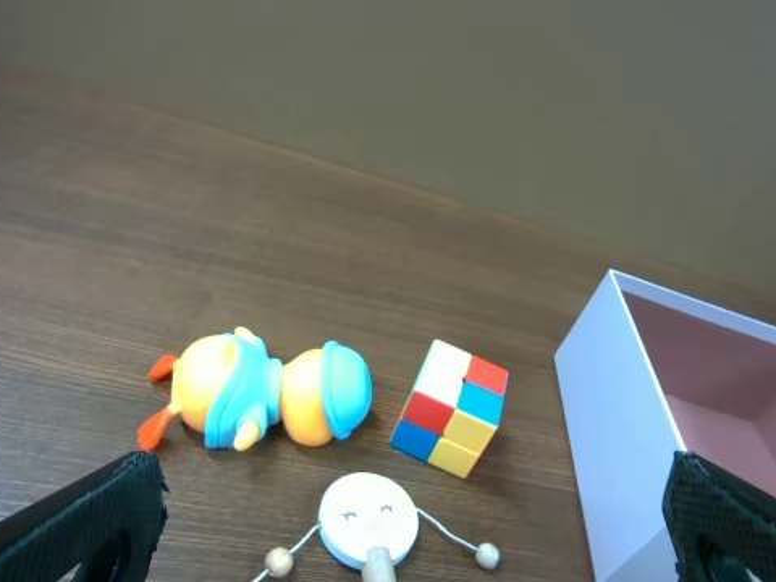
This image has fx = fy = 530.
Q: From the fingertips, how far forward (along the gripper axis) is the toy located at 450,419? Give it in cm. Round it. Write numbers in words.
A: sixteen centimetres
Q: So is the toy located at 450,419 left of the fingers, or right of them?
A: right
